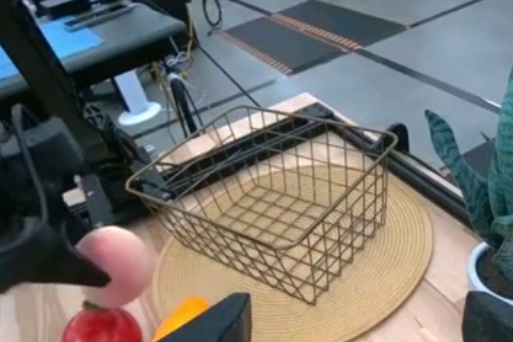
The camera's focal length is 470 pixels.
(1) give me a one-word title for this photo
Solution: robotics
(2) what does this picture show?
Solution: a robot's view of a wire basket on a round woven mat, with a peach, a red fruit and something orange-yellow nearby on a wooden table.
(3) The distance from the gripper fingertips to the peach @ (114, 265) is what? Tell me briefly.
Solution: About 38.9 cm.
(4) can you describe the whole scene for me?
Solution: an empty wire basket sits on a round tan placemat on a light wooden table, with a black gripper holding or touching a pinkish peach on the left. a red fruit and an orange-yellow item are at the bottom, and a green plant in a pale pot is on the right. behind the table there's a grey floor with dark mats, some cables and other equipment.
